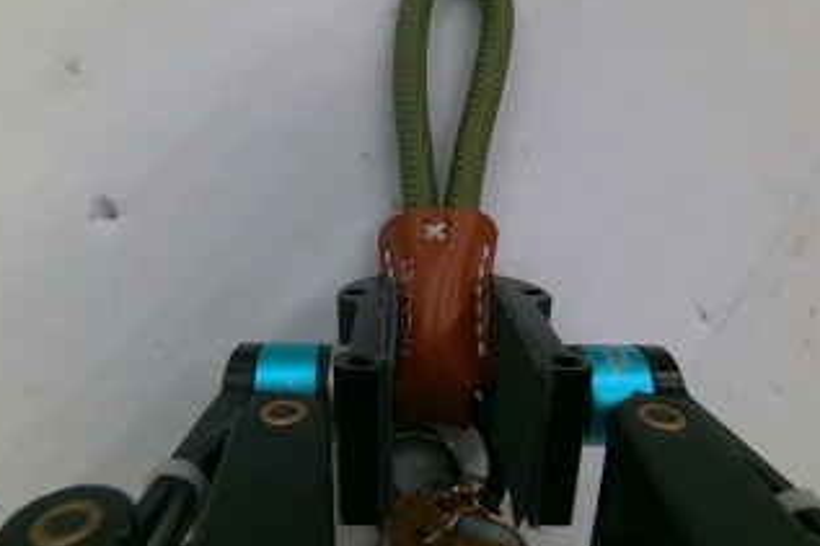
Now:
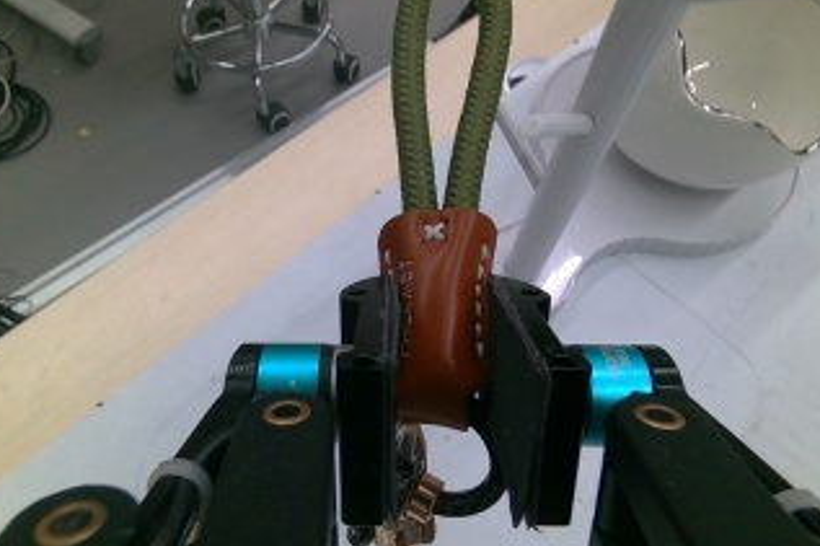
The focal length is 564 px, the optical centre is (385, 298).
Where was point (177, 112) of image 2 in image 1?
out of view
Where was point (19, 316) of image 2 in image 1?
out of view
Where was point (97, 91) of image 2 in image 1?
out of view
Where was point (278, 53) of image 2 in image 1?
out of view
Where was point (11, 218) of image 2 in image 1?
out of view
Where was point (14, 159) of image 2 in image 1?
out of view
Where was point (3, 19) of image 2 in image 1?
out of view
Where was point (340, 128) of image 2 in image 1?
out of view
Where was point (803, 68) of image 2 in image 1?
out of view
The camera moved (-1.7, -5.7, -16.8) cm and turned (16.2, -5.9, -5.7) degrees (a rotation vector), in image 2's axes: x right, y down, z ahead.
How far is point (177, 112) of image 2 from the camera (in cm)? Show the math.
Match in image 1: out of view, so can't triangulate
Depth ~ 120.7 cm
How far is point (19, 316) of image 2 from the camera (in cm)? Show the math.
Match in image 1: out of view, so can't triangulate
Depth ~ 99.8 cm
